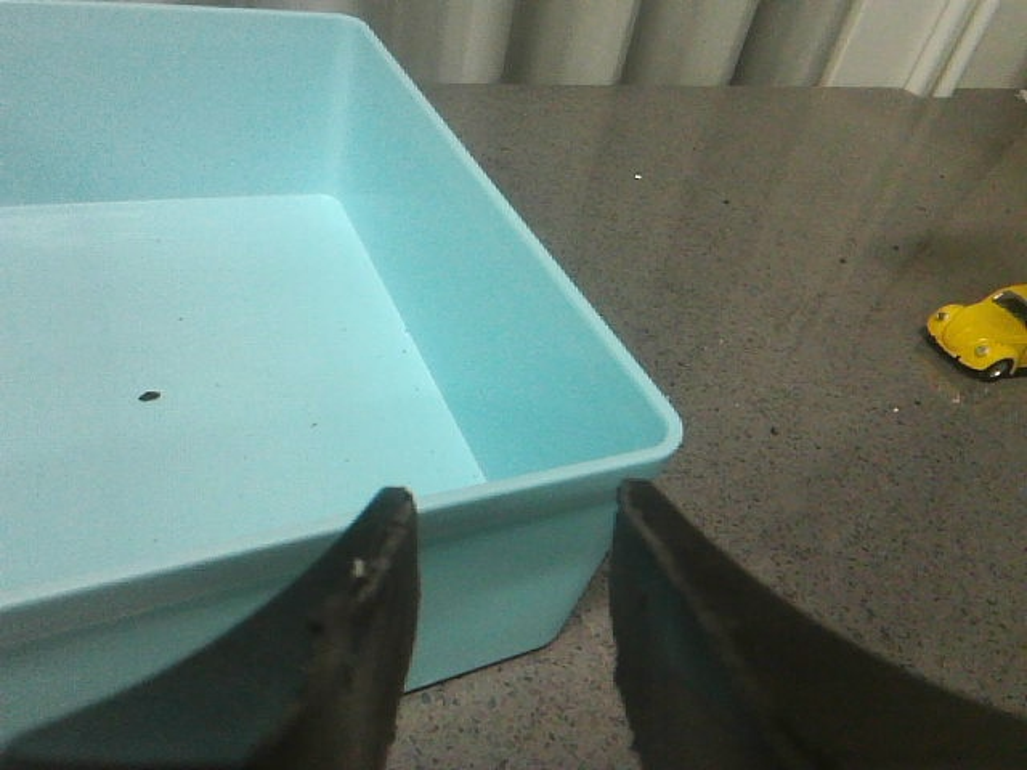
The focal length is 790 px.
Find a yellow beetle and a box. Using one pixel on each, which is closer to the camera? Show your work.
Yellow beetle: pixel (982, 336), depth ~ 45.7 cm
Box: pixel (280, 308), depth ~ 37.1 cm
Depths: 37.1 < 45.7
Answer: box
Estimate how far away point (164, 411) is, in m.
0.309
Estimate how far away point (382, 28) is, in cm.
61.5
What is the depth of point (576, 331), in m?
0.240
